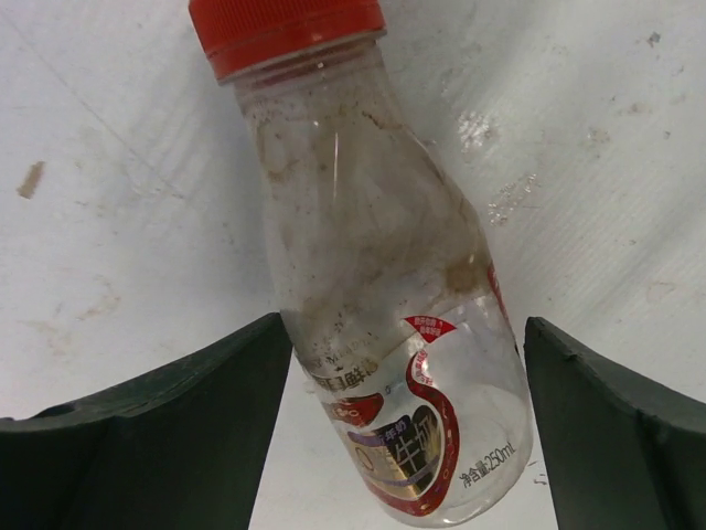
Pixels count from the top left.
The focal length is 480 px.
### Tallying items from right to left across the image, does the short bottle near (385, 281) get tallied before the red cap near (252, 32)?
yes

### Swiping on a touchscreen showing this image from the reddish label near (430, 326) straight over to the red cap near (252, 32), would the swipe go left or right?
left

